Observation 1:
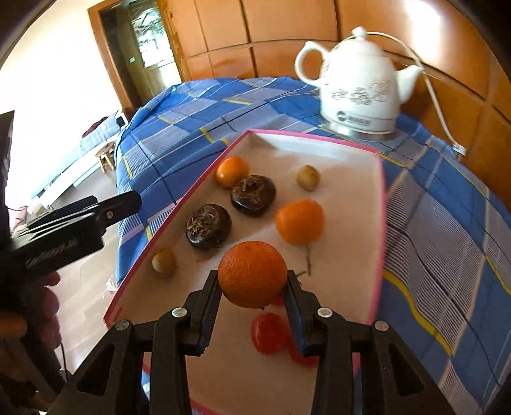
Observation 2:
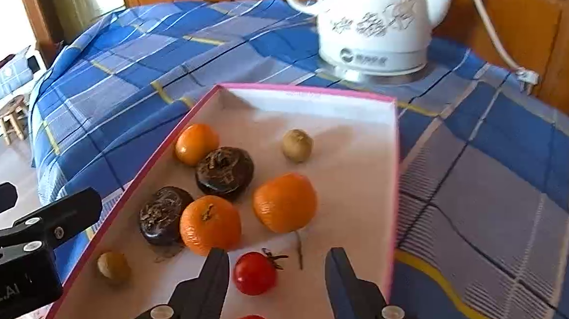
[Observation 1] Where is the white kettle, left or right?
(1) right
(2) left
1
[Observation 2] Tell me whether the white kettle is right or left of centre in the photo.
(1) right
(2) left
1
